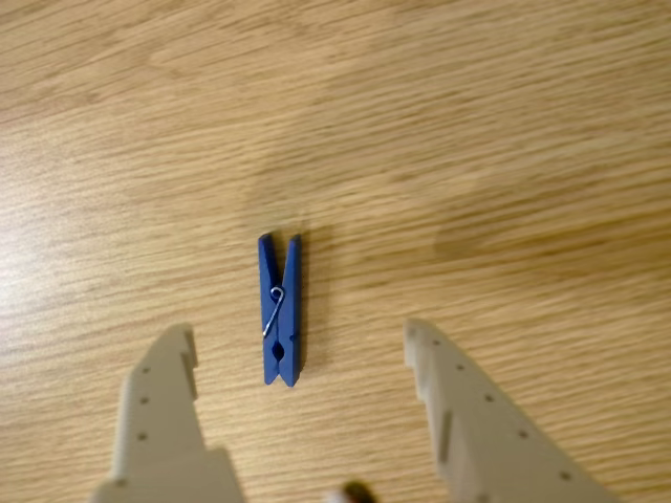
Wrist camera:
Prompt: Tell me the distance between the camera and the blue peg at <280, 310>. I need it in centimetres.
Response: 15.0

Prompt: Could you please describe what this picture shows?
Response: A small blue clothespin with a metal spring lies on a light wood-grain surface, with the pale jaws of a gripper reaching in from the bottom of the view.

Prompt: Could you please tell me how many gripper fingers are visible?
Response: Two gripper fingers

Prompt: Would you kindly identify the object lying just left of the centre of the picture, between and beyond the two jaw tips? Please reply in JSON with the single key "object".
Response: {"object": "clothespin"}

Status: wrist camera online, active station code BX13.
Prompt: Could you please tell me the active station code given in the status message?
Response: BX13

